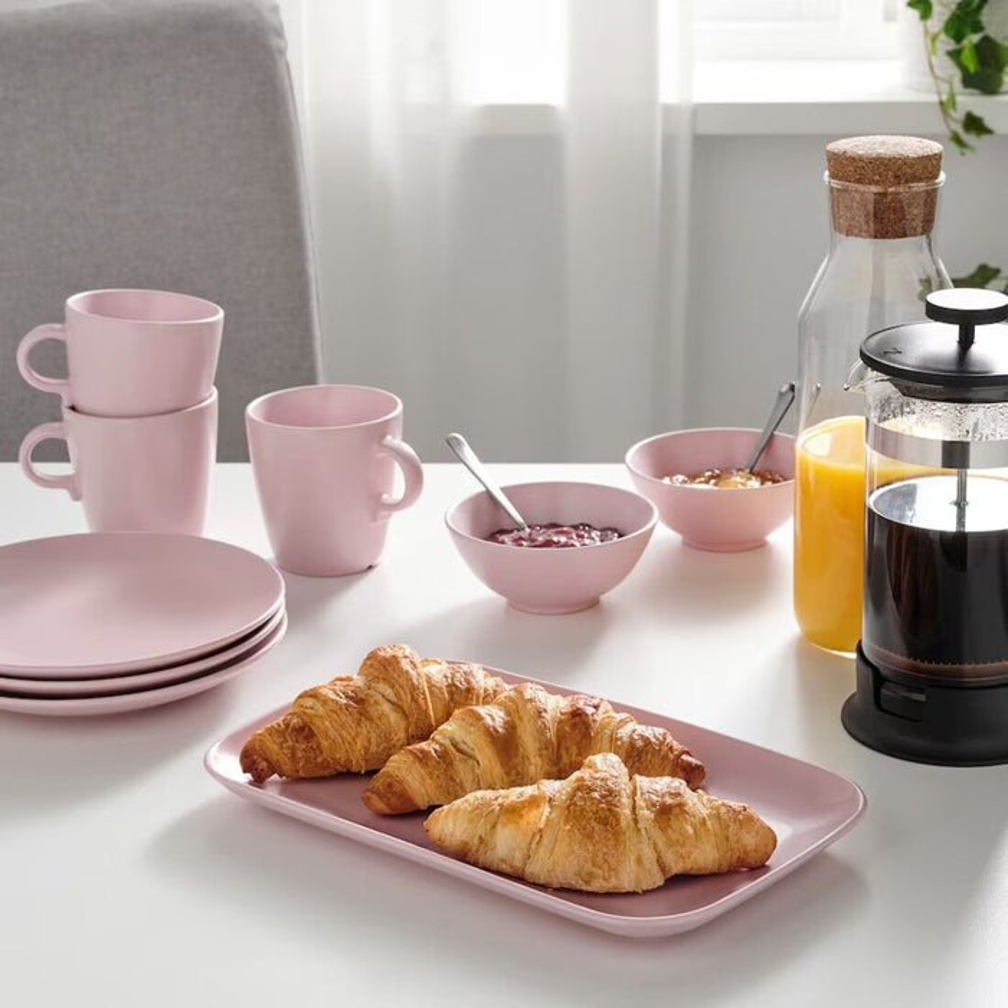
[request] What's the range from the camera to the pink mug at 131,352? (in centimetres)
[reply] Approximately 139.5 cm.
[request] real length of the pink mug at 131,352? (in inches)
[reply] Approximately 4.7 in.
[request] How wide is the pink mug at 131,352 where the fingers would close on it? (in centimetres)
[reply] Approximately 7.4 cm.
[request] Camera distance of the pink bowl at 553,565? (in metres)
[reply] Approximately 1.308 m.
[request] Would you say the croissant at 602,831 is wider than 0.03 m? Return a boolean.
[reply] True
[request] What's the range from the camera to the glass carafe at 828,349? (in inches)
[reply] Approximately 49.6 in.
